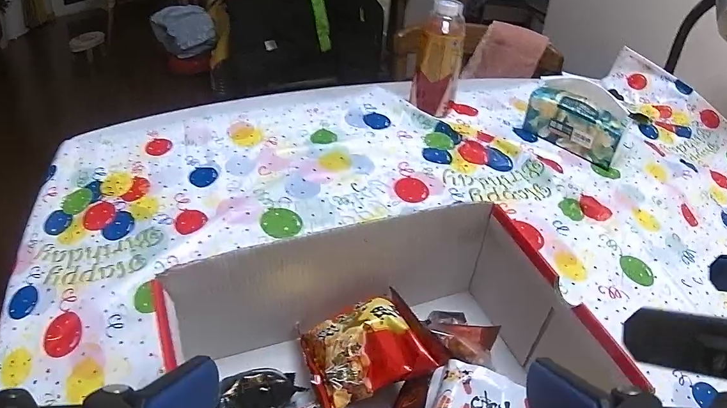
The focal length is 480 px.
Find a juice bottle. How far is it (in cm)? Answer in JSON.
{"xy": [440, 59], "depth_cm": 66.5}
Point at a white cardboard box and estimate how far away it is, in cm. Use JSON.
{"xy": [234, 306], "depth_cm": 35.2}
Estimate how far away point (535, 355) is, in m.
0.378
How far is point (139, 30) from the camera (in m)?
2.943
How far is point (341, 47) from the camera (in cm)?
202.9
